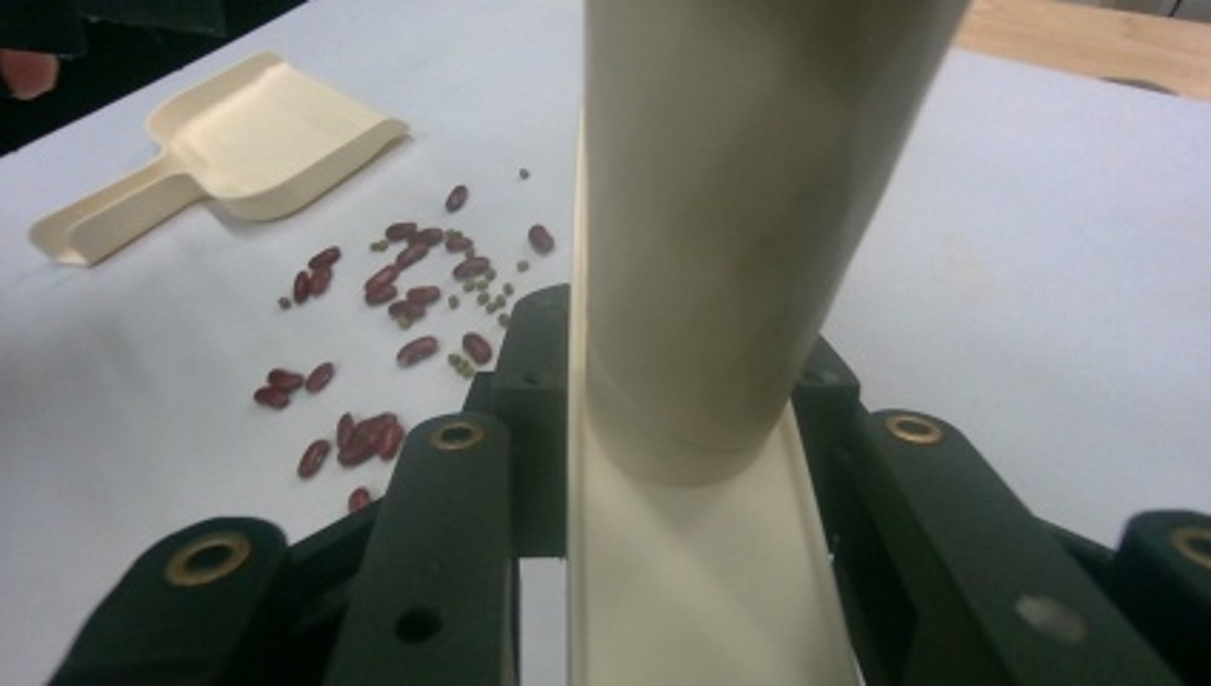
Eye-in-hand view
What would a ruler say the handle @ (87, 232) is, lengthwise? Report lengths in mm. Approx. 82 millimeters
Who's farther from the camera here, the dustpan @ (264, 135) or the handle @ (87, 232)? The dustpan
